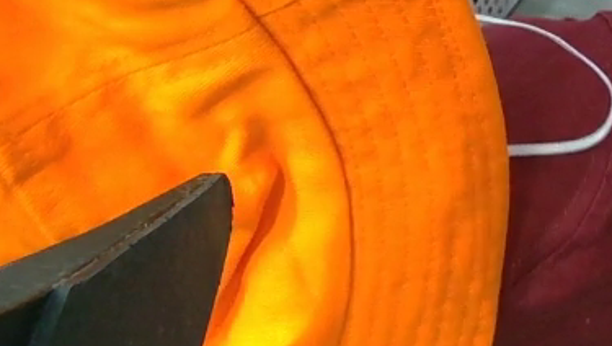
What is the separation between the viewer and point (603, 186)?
0.738 feet

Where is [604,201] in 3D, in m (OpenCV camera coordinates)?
(0.100, 0.010, 0.224)

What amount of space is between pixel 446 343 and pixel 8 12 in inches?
6.02

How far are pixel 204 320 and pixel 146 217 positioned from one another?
1.14 inches

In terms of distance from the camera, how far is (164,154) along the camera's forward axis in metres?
0.195

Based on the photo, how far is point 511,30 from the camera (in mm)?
274

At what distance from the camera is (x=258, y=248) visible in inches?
8.20

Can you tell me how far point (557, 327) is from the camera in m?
0.244

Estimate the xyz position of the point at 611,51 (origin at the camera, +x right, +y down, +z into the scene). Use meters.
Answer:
(0.112, -0.044, 0.242)

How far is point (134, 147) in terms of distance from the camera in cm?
19.5

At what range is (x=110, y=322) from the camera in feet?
0.348

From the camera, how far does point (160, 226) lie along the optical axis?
0.398 feet

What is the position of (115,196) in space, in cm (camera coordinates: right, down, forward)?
(-4.8, 0.6, 19.8)

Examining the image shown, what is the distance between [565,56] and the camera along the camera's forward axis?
0.248m
